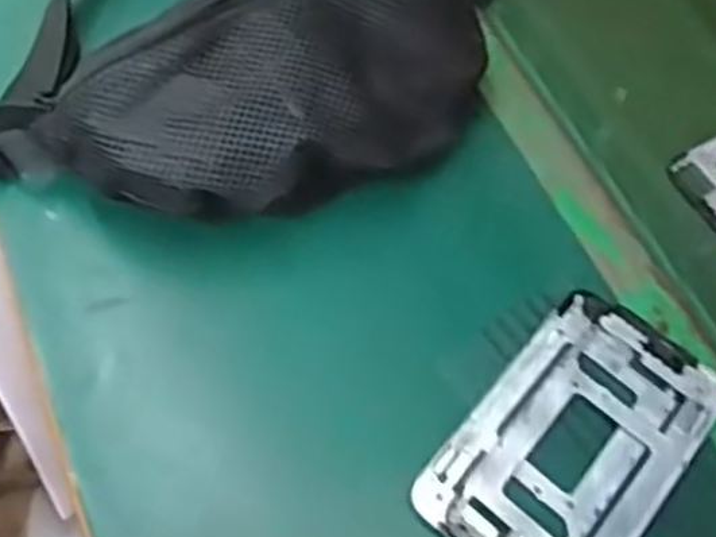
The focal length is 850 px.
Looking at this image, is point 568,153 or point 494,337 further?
point 568,153

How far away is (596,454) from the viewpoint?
17.90 inches

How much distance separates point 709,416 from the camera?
0.467m

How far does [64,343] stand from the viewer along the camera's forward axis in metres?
0.448

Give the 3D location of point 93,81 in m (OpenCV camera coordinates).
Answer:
(-0.135, -0.095, 0.416)

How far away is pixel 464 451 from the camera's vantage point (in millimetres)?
443

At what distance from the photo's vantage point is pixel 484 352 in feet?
1.547

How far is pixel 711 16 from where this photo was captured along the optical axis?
2.052 ft

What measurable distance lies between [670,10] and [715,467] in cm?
33.5

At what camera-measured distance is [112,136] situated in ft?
1.367

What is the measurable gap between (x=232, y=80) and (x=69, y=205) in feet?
0.409

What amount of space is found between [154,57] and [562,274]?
0.256 meters

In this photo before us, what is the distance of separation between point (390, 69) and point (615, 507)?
247mm

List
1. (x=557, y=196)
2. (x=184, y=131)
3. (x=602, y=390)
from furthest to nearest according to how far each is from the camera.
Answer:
1. (x=557, y=196)
2. (x=602, y=390)
3. (x=184, y=131)

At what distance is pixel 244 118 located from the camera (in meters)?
0.426

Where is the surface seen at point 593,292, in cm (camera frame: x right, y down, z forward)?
(12.9, 1.2, 49.1)

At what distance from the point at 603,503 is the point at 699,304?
0.478 ft

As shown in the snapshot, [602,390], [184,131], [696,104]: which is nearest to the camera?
[184,131]

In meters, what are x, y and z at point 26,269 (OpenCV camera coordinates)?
(-0.183, 0.000, 0.453)

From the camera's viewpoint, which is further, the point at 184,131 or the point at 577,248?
the point at 577,248

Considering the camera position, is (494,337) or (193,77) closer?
(193,77)

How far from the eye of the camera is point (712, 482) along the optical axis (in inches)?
17.82

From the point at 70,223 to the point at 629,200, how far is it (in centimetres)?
33.8
